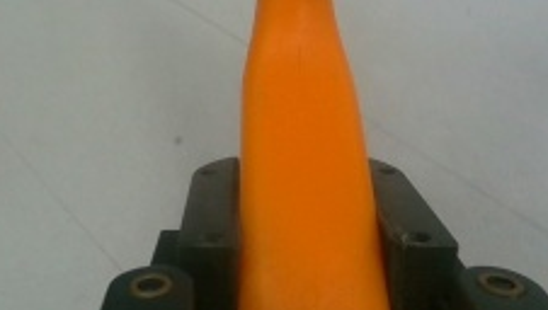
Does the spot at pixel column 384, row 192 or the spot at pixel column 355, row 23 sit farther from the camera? The spot at pixel column 355, row 23
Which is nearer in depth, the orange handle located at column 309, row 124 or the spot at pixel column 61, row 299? The orange handle located at column 309, row 124
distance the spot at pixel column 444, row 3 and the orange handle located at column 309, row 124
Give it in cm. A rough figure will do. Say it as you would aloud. Thirteen centimetres
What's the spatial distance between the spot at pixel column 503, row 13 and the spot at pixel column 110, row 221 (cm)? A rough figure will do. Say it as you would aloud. Sixteen centimetres
